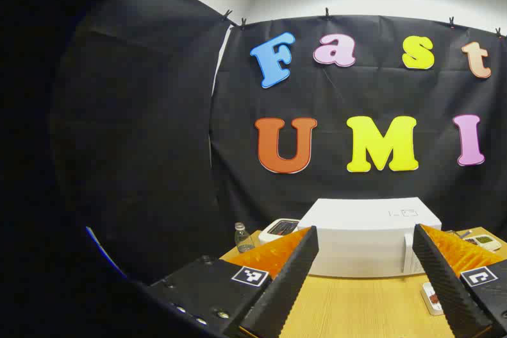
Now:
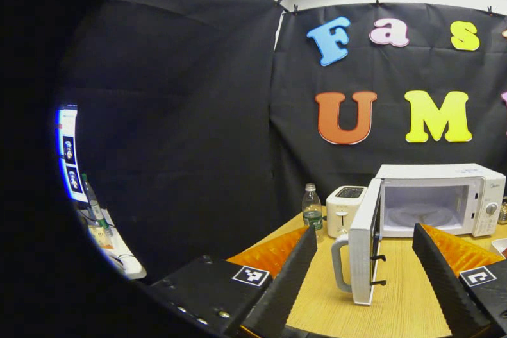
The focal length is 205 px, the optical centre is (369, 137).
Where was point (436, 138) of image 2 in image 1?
[379, 167]
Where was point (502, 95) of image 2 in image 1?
[455, 119]
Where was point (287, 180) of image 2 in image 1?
[232, 207]
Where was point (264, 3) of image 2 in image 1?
[210, 19]
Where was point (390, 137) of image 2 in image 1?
[330, 166]
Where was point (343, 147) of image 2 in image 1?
[283, 176]
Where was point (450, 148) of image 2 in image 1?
[394, 177]
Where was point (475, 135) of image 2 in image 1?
[422, 163]
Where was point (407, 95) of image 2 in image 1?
[350, 121]
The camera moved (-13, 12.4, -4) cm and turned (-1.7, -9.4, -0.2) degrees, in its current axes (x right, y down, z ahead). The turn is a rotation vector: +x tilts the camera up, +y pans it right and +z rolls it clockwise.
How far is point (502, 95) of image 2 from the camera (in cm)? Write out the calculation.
In image 1: (455, 119)
Lens distortion: too large to triangulate
Depth ≈ 91.0 cm
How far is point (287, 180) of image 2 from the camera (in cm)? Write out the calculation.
In image 1: (232, 207)
Lens distortion: too large to triangulate
Depth ≈ 98.4 cm
